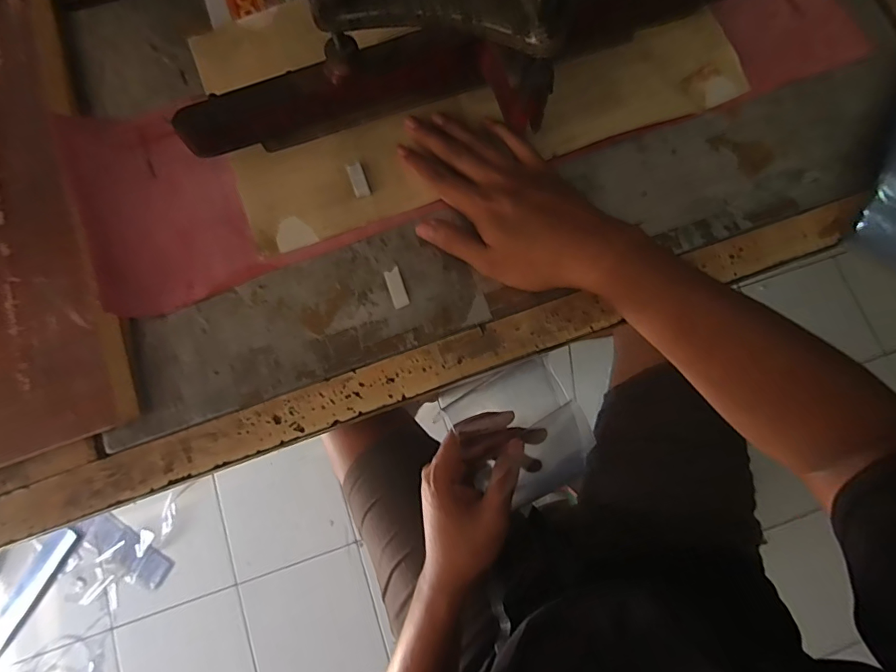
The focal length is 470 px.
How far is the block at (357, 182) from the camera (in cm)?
38.3
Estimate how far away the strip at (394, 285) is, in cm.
36.9
